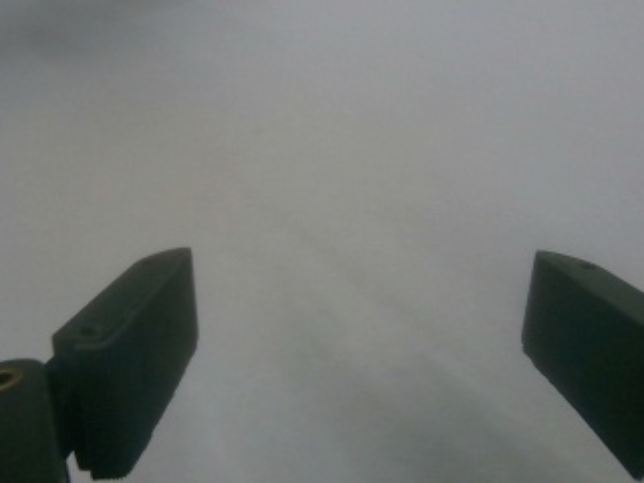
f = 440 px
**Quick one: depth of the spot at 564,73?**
Looks like 225 millimetres.

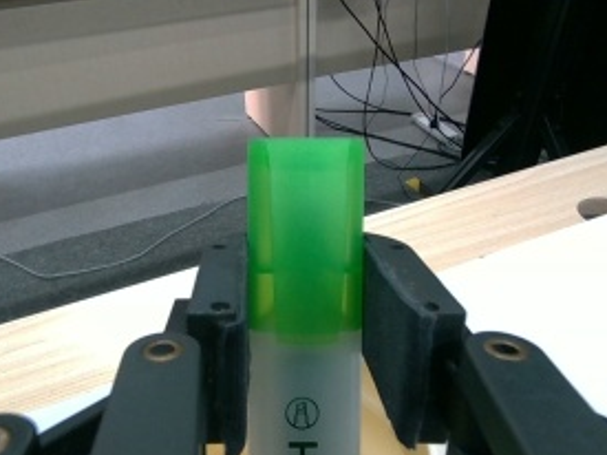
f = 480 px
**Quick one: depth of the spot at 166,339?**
Looks like 70 millimetres.

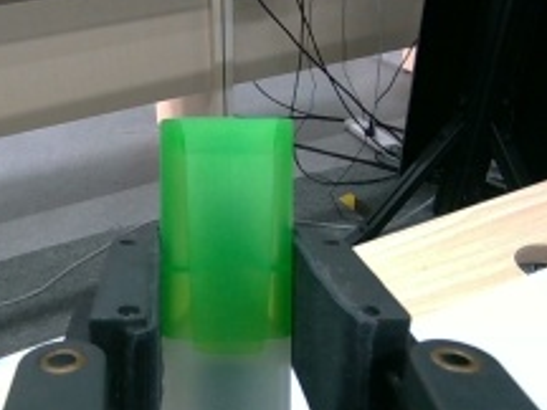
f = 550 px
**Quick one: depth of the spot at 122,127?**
Looks like 2172 millimetres.

